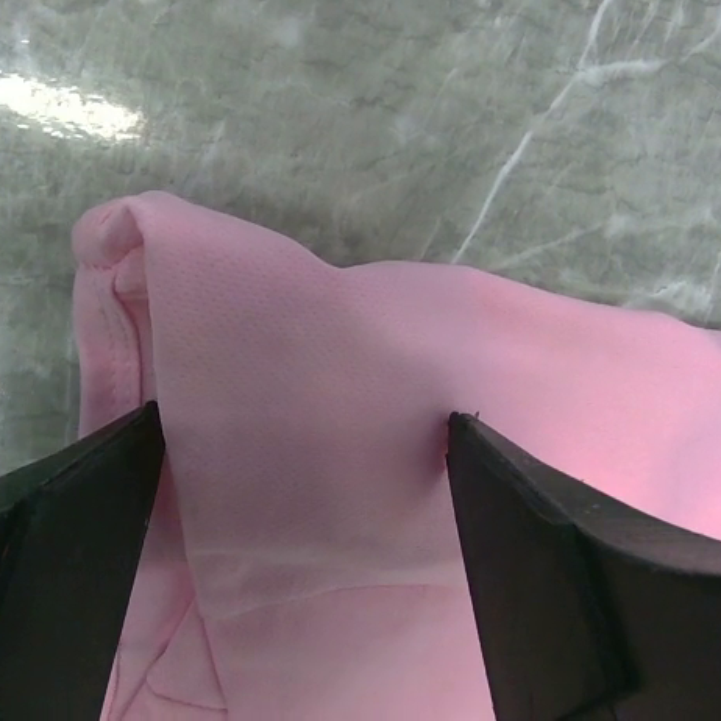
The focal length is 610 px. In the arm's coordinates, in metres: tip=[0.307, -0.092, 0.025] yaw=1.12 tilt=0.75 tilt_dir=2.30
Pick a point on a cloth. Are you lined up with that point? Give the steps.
Cloth: at (300, 595)
Spot straight below the gripper: (302, 423)
Error right in the image: about 0.001 m
Error up in the image: about -0.051 m
Image right, in the arm's axes = (cos(yaw), sin(yaw)) = (cos(1.12), sin(1.12)) = (0.436, 0.900)
Image up, in the arm's axes = (-sin(yaw), cos(yaw)) = (-0.900, 0.436)
Move = error right * image right + error up * image up = 0.001 * (0.436, 0.900) + (-0.051) * (-0.900, 0.436) = (0.046, -0.021) m
Target = tip + move = (0.307, -0.092) + (0.046, -0.021) = (0.353, -0.113) m
Distance to move = sqrt(0.046^2 + (-0.021)^2) = 0.051 m
Lined up (within 0.02 m)? 0.051 >= 0.02, so no
